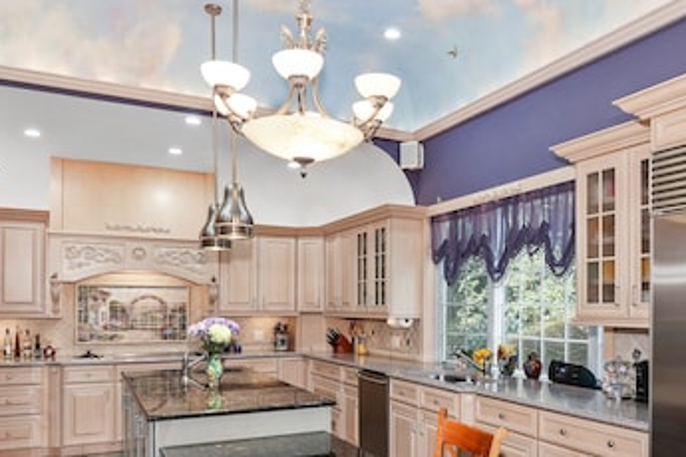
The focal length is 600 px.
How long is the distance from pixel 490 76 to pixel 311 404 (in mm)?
3038

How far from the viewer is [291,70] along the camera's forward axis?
2425 millimetres

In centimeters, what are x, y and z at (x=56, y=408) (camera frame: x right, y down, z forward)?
(-280, 180, 607)

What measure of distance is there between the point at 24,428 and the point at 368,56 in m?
4.76

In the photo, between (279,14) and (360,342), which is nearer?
(279,14)

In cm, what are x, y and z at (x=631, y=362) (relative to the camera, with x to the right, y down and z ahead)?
(176, 81, 341)

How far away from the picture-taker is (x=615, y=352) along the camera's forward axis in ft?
11.8

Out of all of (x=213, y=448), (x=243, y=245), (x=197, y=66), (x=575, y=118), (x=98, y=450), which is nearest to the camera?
(x=213, y=448)

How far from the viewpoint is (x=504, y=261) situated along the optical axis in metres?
4.58

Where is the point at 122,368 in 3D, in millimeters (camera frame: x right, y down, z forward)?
(-2270, 1480, 6367)

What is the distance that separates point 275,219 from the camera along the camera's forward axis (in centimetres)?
771

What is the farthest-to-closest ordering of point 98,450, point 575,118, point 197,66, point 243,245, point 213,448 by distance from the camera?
1. point 243,245
2. point 98,450
3. point 197,66
4. point 575,118
5. point 213,448

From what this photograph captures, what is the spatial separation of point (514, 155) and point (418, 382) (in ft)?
6.31

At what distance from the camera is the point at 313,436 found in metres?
2.98

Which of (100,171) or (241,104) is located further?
(100,171)

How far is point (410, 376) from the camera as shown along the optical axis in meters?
4.62

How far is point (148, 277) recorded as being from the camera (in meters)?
7.15

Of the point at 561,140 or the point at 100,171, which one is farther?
the point at 100,171

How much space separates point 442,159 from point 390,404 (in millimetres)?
2341

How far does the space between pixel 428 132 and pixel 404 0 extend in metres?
1.60

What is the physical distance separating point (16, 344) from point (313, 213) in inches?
141

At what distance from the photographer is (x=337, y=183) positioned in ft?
24.7

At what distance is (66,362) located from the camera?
6.18m
